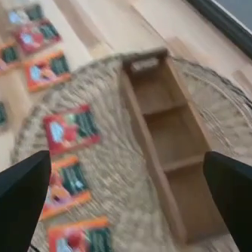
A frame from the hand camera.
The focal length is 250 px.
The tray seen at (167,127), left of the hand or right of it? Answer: right
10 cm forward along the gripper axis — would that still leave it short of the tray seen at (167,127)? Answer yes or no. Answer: yes
